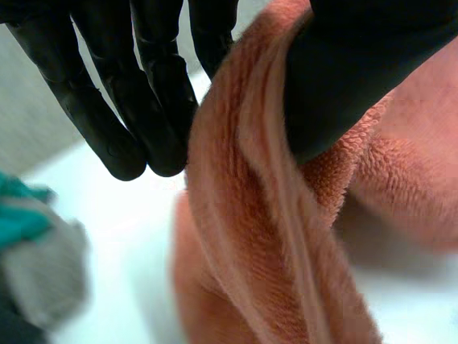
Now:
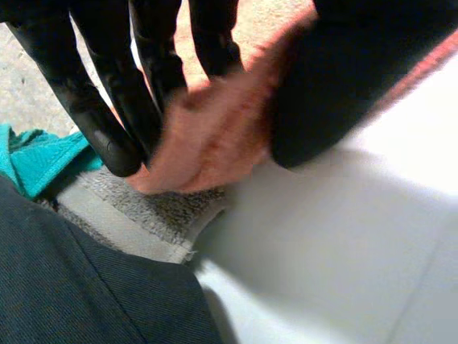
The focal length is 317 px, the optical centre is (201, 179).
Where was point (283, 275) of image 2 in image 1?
out of view
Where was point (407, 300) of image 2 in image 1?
out of view
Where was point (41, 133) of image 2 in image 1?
[19, 184]
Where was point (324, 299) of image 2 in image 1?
out of view
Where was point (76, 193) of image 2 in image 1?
[14, 256]
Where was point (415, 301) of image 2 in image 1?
out of view
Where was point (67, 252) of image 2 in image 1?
out of view
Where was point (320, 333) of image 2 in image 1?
out of view
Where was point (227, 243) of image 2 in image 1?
[68, 326]
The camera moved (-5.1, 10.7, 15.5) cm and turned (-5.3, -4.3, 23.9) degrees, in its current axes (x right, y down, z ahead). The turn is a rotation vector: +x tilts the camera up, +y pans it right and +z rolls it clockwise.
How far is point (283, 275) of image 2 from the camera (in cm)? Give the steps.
In image 1: out of view, so can't triangulate
Depth ≈ 11.9 cm
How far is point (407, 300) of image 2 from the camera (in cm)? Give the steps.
In image 1: out of view, so can't triangulate
Depth ≈ 9.0 cm
